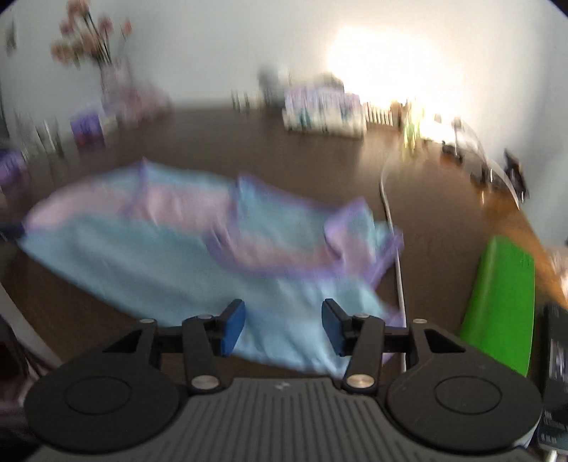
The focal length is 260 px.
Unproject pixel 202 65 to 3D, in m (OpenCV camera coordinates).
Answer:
(-0.281, -0.594, 0.725)

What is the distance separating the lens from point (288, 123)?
1.717 feet

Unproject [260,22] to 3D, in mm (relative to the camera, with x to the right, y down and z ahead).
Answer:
(-74, -646, 587)

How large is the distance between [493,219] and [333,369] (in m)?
0.33

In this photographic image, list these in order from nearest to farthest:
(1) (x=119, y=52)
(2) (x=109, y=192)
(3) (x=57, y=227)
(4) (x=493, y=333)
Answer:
(4) (x=493, y=333), (3) (x=57, y=227), (2) (x=109, y=192), (1) (x=119, y=52)

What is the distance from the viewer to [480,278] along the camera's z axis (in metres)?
0.20

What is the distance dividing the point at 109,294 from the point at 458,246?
367 millimetres

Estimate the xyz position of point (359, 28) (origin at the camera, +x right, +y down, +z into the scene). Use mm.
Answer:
(199, -571, 527)

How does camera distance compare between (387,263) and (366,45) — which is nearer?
(387,263)

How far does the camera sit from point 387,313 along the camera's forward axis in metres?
0.20

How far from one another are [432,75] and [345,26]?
0.894 feet

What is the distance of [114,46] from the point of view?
2.115ft

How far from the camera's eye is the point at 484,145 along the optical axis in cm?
58.7

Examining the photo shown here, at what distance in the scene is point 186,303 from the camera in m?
0.20

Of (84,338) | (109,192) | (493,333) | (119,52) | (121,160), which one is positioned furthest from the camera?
(119,52)

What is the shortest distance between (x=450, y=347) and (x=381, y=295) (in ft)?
0.48

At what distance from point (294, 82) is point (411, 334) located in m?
0.79

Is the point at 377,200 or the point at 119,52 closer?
the point at 377,200

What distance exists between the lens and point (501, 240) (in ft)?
0.72

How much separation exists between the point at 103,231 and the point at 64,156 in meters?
0.57

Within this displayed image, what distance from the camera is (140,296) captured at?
0.21 m

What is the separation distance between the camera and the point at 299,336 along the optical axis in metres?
0.18

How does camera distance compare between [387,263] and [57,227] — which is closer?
[387,263]
